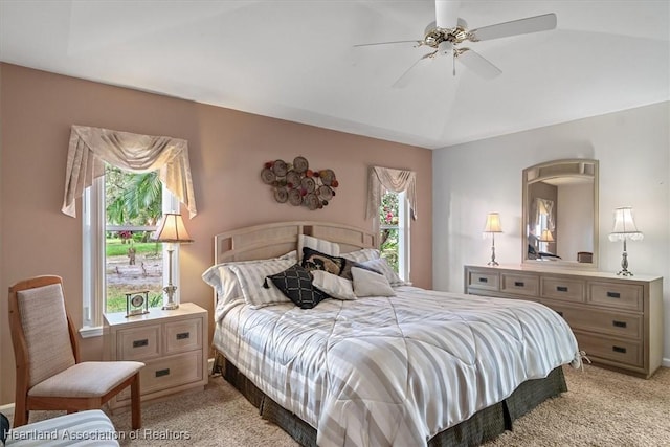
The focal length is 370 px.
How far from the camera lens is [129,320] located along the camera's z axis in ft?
9.06

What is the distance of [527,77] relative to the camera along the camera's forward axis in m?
3.67

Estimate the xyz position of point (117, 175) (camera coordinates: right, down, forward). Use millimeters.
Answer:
(-1930, -428, 3293)

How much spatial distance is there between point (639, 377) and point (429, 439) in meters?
2.69

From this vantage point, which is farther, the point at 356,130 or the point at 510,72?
the point at 356,130

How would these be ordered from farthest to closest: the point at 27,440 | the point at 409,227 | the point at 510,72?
the point at 409,227 → the point at 510,72 → the point at 27,440

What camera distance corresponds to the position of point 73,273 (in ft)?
9.82

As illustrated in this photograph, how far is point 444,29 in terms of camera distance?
7.75 ft

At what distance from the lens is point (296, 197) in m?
4.25

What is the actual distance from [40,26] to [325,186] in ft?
9.44

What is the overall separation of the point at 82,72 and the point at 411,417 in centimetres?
338

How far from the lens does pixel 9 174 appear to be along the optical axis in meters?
2.74

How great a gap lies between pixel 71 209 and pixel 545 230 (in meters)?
4.87

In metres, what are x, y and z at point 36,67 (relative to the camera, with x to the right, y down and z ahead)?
(-2.28, -1.19, 2.82)

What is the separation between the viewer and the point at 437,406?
1852mm

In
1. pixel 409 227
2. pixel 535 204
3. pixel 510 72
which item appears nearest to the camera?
pixel 510 72

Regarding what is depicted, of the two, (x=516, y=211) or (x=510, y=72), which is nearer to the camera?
(x=510, y=72)

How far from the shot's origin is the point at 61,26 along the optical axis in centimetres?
241

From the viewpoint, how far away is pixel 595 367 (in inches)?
140

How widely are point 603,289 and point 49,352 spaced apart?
449 cm

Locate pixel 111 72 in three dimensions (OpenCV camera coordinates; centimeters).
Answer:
(-178, -120, 296)

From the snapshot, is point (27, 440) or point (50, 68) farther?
point (50, 68)

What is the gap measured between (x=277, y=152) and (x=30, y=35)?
2.24 meters
